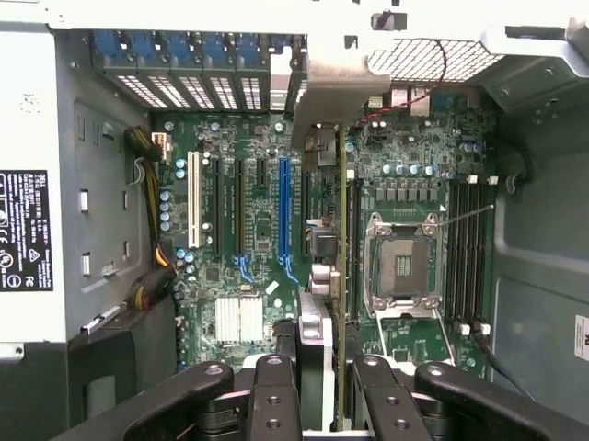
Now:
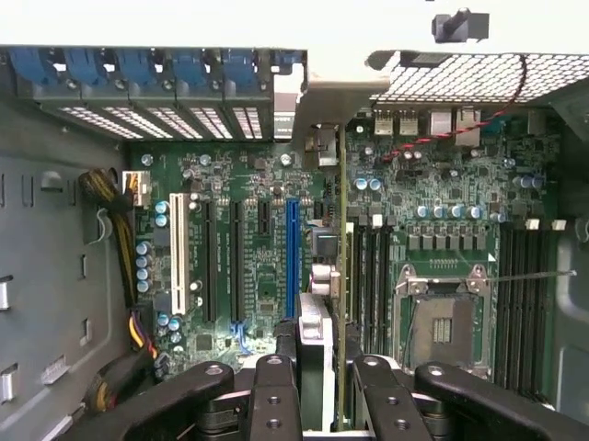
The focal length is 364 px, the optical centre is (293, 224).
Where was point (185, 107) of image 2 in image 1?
[207, 77]
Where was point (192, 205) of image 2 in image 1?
[205, 161]
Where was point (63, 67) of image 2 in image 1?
[125, 46]
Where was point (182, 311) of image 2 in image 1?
[196, 245]
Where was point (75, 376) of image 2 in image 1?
[121, 279]
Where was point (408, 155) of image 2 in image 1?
[375, 124]
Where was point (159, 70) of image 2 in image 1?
[192, 49]
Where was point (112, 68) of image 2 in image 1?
[159, 47]
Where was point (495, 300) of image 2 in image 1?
[446, 242]
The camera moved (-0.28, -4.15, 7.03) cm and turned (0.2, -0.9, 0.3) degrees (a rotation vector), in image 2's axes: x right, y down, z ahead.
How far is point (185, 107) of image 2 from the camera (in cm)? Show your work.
In image 1: (207, 77)
Lens distortion: small
With the camera's turn undone = (207, 77) rotated by (-0.2, 0.9, -0.3) degrees = (212, 79)
Disparity in y = 79 - 107 = -28 px
Pixels from centre = 79 - 224 = -145 px
Depth = (focal length * move down - pixels from centre * move ahead) / disparity = (364 * (-4.15) - (-145) * 7.03) / (-28) = (-1510.6 - (-1019.35)) / (-28) = -491.25 / (-28) = 17.5 cm
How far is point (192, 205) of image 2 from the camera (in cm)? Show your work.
In image 1: (205, 161)
Lens distortion: small
With the camera's turn undone = (205, 161) rotated by (-0.2, 0.9, -0.3) degrees = (211, 163)
Disparity in y = 163 - 205 = -42 px
Pixels from centre = 163 - 224 = -61 px
Depth = (focal length * move down - pixels from centre * move ahead) / disparity = (364 * (-4.15) - (-61) * 7.03) / (-42) = (-1510.6 - (-428.83)) / (-42) = -1081.77 / (-42) = 25.8 cm
